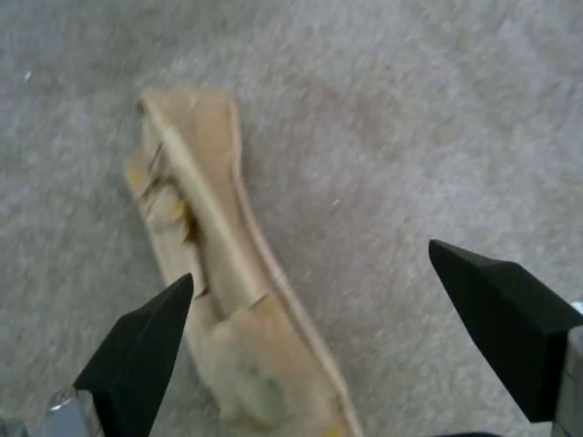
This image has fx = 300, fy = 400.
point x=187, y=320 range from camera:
6.0 inches
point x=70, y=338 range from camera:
6.1 inches
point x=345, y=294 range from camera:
7.8 inches
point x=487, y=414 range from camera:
7.7 inches
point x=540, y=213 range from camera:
10.2 inches
